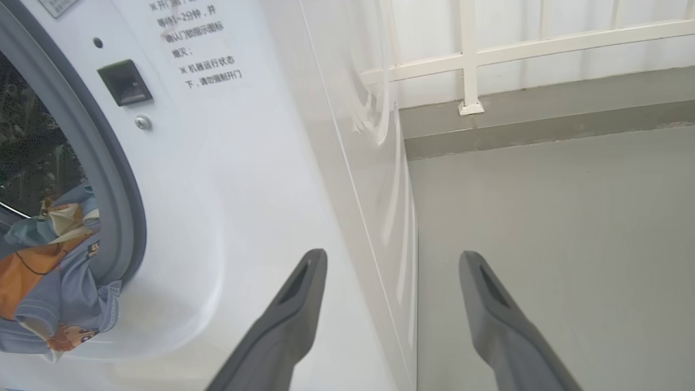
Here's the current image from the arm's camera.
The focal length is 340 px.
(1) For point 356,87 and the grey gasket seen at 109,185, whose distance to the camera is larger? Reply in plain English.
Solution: It would be point 356,87.
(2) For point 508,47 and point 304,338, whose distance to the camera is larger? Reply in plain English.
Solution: It would be point 508,47.
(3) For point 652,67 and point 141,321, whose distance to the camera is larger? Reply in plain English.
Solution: It would be point 652,67.
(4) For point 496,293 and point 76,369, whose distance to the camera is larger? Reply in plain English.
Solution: It would be point 76,369.
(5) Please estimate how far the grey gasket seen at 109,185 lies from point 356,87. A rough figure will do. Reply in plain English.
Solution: About 19 centimeters apart.
